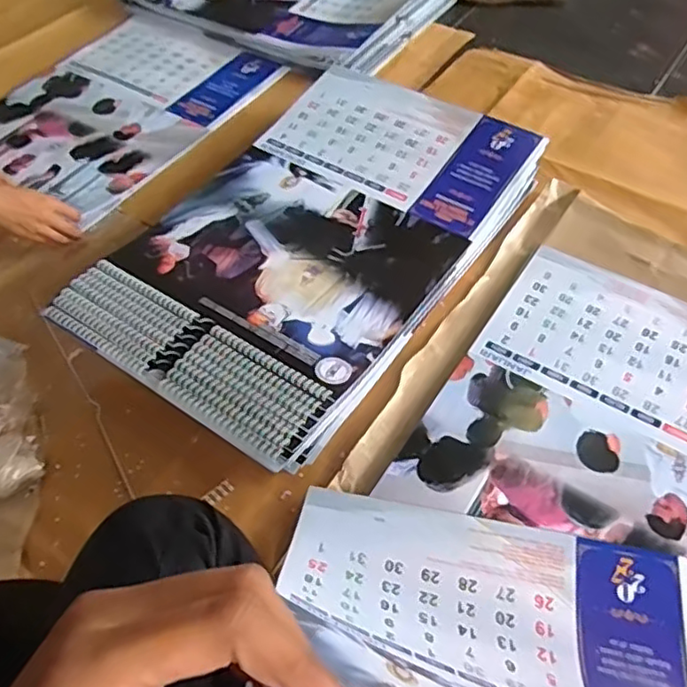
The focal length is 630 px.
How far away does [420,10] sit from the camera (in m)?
1.242

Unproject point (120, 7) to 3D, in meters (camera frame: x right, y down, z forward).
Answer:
(-0.487, -0.728, 1.409)

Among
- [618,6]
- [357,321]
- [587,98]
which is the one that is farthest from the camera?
[618,6]

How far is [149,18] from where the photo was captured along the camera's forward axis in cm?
128.7

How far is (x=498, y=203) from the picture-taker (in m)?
0.873

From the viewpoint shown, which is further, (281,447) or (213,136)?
(213,136)

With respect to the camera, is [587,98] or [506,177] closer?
[506,177]

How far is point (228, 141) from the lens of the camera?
106.4cm

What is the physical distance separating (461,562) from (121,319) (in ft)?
1.566

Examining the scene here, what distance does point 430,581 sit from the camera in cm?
59.3

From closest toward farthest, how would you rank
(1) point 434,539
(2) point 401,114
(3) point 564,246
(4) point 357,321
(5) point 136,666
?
1. (5) point 136,666
2. (1) point 434,539
3. (4) point 357,321
4. (3) point 564,246
5. (2) point 401,114

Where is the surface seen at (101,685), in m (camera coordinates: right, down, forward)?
(-0.063, 0.089, 0.158)

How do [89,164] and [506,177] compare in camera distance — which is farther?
[89,164]

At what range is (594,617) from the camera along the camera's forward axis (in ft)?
1.896

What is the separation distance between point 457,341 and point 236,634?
0.653 m

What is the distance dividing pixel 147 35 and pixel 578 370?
1.040 m

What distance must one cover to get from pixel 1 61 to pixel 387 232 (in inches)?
34.12

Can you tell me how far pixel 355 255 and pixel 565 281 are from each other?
0.278 meters

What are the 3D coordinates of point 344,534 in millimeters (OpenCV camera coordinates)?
(1, 192, 624)

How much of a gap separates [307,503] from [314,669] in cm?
48.7

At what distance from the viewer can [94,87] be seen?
3.771 ft

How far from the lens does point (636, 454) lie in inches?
26.97

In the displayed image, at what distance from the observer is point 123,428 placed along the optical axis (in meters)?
0.732
